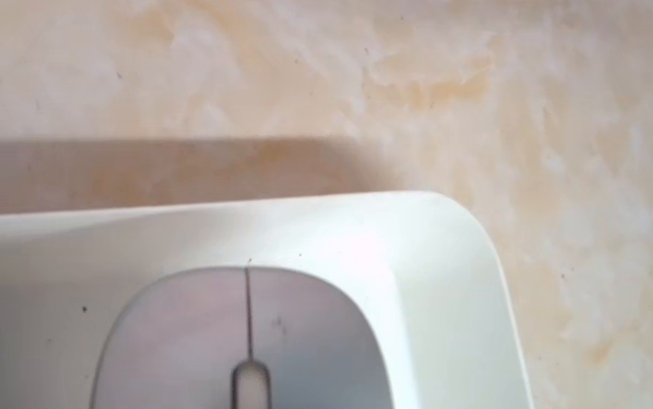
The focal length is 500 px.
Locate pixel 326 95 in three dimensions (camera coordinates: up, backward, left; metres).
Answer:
(0.040, -0.201, 0.002)

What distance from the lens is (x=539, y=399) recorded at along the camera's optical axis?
0.227 meters

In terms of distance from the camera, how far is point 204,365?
0.282 feet

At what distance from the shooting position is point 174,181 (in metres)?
0.157

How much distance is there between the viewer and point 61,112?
141 mm

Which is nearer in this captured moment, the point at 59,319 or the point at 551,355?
the point at 59,319

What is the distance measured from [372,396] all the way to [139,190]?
0.095 meters

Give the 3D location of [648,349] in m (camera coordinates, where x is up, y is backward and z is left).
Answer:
(-0.067, -0.276, -0.154)

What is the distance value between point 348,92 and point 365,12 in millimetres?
39

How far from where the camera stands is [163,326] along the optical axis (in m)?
0.087

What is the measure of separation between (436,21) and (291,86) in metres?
0.094

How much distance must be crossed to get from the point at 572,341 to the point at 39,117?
0.237 meters

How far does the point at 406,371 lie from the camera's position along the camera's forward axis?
7.64 inches

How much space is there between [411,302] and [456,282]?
0.022m

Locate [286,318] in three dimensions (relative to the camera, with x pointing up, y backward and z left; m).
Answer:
(-0.020, -0.095, 0.008)

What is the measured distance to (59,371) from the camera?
124 millimetres

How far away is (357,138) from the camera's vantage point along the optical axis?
0.205 m

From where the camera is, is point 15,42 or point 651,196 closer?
point 15,42

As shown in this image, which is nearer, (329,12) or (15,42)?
(15,42)

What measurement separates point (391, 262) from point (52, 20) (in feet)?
0.467

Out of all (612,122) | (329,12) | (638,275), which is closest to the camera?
(329,12)

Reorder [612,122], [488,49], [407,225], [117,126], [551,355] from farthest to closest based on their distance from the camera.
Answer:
[612,122] > [488,49] > [551,355] > [407,225] > [117,126]

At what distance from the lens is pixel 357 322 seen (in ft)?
0.327
